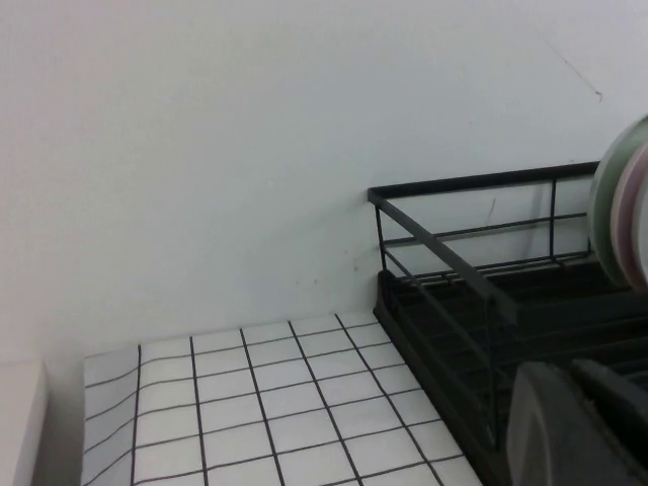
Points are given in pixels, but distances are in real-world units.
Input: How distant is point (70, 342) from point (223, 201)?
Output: Roughly 0.213 m in a straight line.
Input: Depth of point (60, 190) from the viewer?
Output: It's 0.569 m away.
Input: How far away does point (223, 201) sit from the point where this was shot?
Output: Point (223, 201) sits about 0.606 m away.
